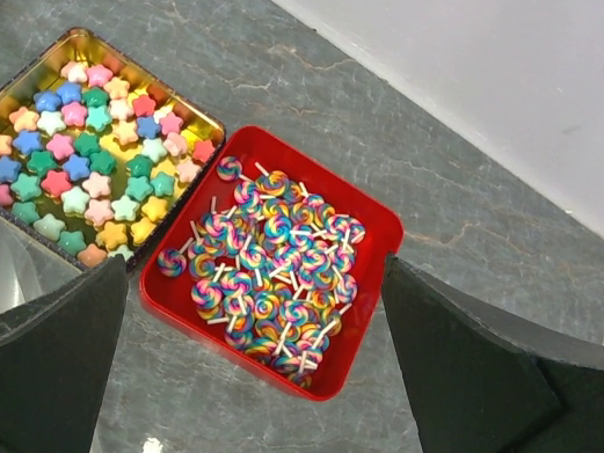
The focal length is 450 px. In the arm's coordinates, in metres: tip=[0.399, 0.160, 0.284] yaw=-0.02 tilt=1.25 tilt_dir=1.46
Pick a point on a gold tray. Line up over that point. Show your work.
Gold tray: at (79, 44)
Where the gripper would land: (171, 340)
Offset right in the image ≈ -0.105 m
Offset up in the image ≈ 0.255 m
Image right, in the arm's axes = (cos(yaw), sin(yaw)) = (cos(-0.02), sin(-0.02)) = (1.000, -0.020)
Image up, in the arm's axes = (-sin(yaw), cos(yaw)) = (0.020, 1.000)
Move = offset right × image right + offset up × image up = -0.105 × (1.000, -0.020) + 0.255 × (0.020, 1.000) = (-0.100, 0.257) m
Goal = tip + move = (0.399, 0.160) + (-0.100, 0.257) = (0.299, 0.417) m
Length of the move = √((-0.100)² + 0.257²) = 0.276 m
Already lined up (within 0.02 m)? 0.276 ≥ 0.02, so no
